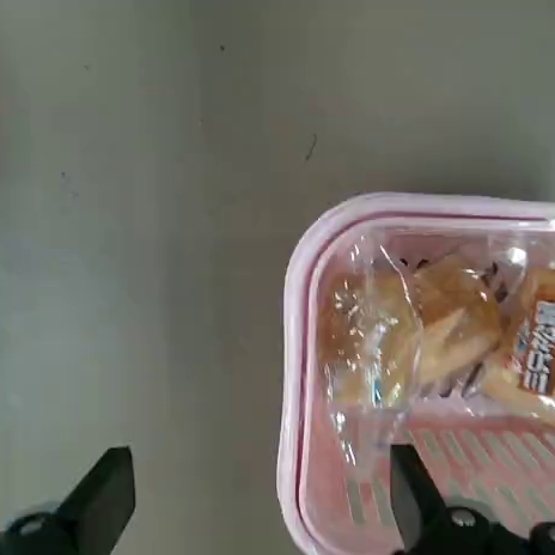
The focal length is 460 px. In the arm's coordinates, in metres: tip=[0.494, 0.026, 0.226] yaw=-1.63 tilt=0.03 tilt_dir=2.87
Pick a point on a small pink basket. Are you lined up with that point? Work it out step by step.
Small pink basket: pixel (511, 467)
Going straight down, the gripper lands at: (282, 317)
Gap right in the picture ≈ 0.162 m
Gap up in the picture ≈ -0.096 m
Picture right, in the arm's axes = (cos(yaw), sin(yaw)) = (cos(-1.63), sin(-1.63)) = (-0.059, -0.998)
Picture up, in the arm's axes = (-sin(yaw), cos(yaw)) = (0.998, -0.059)
Move = gap right · picture right + gap up · picture up = 0.162 · (-0.059, -0.998) + (-0.096) · (0.998, -0.059) = (-0.105, -0.156) m
Target = tip + move = (0.494, 0.026) + (-0.105, -0.156) = (0.389, -0.130) m
Distance to move = √((-0.105)² + (-0.156)²) = 0.188 m
Lined up (within 0.02 m)? 0.188 ≥ 0.02, so no
